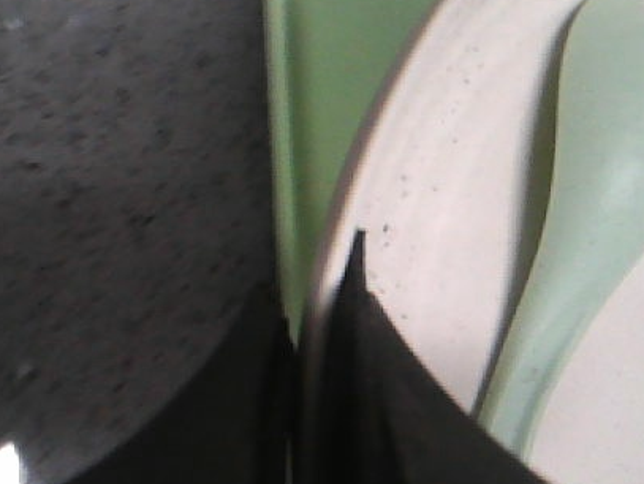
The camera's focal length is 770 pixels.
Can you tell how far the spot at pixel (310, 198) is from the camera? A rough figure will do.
10 in

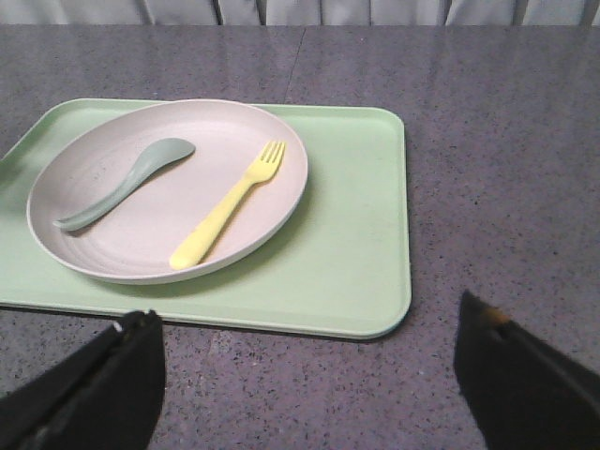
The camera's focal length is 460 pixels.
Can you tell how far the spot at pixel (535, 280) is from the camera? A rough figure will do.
13 in

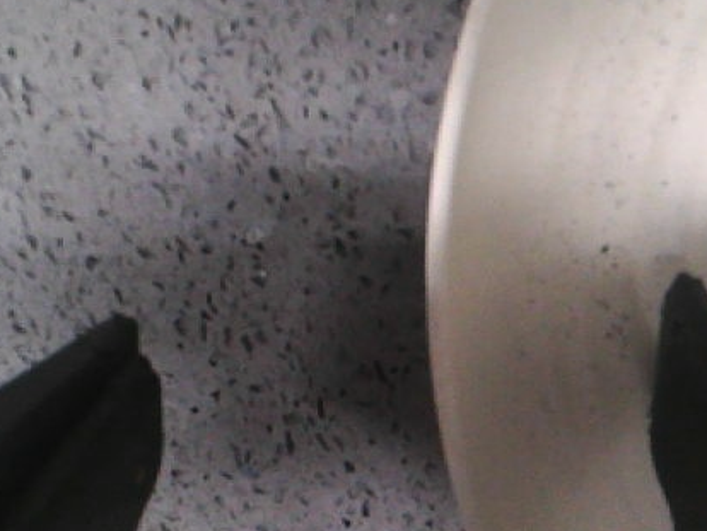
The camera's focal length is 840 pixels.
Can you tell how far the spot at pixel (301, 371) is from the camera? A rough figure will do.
6 in

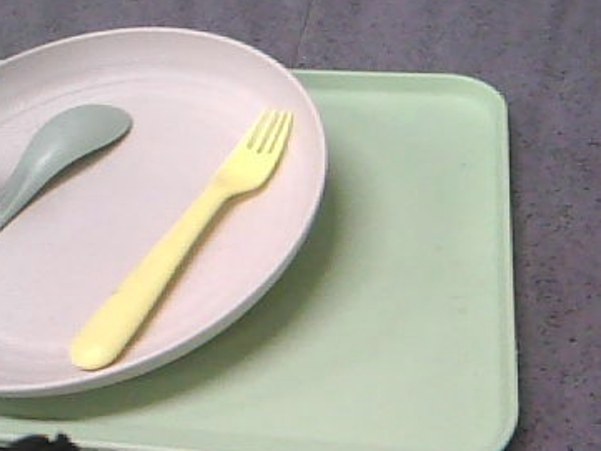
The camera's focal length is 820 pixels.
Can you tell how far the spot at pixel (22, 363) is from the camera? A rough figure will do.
14 in

